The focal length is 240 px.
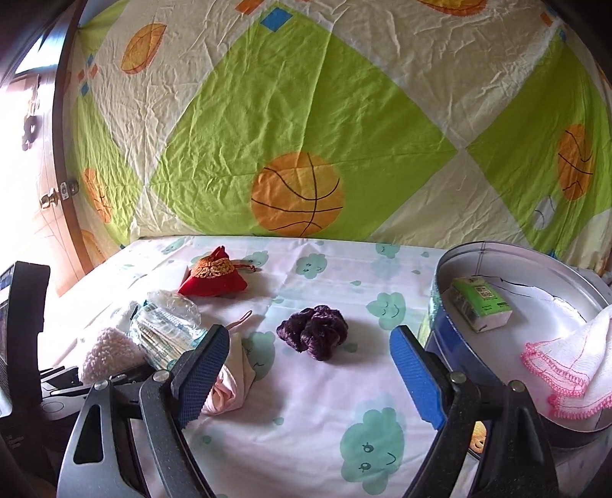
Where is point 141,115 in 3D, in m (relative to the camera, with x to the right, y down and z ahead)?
(-0.328, -0.292, 0.302)

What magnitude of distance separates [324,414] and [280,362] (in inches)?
2.50

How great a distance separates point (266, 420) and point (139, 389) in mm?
114

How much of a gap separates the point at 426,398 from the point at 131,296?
0.380 m

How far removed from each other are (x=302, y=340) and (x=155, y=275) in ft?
0.980

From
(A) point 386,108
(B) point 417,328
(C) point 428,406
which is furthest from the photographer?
(A) point 386,108

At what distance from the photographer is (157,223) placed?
44.3 cm

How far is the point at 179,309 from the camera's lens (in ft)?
0.706

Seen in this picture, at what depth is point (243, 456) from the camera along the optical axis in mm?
118

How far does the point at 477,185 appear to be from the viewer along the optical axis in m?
0.292

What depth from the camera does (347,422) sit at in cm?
14.1

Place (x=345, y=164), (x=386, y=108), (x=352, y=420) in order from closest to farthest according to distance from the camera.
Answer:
1. (x=352, y=420)
2. (x=386, y=108)
3. (x=345, y=164)

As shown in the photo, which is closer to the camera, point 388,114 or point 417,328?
point 417,328

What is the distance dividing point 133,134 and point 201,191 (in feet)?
0.724

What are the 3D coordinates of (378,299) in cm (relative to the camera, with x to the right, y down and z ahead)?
(8.2, 4.2, 26.6)

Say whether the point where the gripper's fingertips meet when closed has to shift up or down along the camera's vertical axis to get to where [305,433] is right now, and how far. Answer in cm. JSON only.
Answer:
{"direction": "down", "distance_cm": 8.3}

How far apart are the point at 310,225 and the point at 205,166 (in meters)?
0.206

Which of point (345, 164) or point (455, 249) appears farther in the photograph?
point (345, 164)

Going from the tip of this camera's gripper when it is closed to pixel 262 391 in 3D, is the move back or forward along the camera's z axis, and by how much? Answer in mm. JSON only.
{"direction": "forward", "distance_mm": 39}

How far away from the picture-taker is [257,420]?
14.4 cm

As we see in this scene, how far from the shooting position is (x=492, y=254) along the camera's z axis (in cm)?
24.1

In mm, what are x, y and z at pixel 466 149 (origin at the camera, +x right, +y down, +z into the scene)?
(233, -169, 258)

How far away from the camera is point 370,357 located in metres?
0.194

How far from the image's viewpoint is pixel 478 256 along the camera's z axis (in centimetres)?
24.6

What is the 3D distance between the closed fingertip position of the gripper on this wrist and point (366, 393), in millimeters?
86

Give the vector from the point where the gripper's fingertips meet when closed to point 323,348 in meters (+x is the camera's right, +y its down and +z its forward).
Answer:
(0.011, 0.033, 0.055)

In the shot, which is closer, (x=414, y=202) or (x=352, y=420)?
(x=352, y=420)
